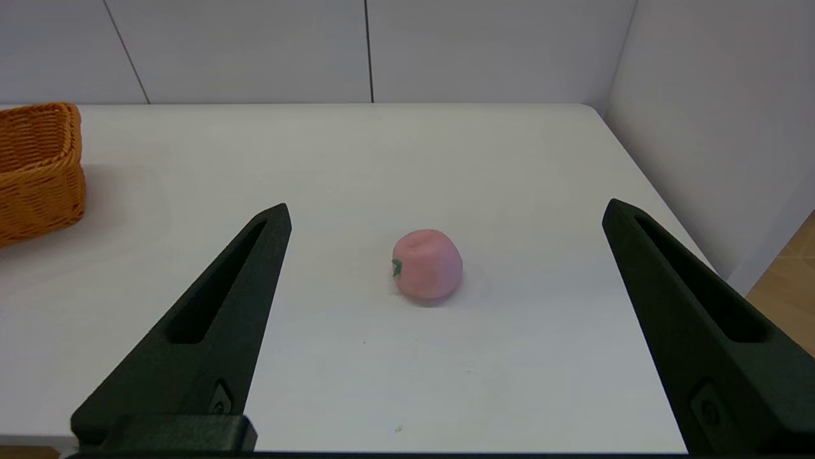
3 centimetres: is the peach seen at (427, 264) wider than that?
Yes

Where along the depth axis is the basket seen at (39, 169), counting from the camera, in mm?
Around 407 millimetres

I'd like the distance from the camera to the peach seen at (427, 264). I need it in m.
Around 0.327 metres

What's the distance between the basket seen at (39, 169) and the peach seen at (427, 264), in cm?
Around 40.1 centimetres

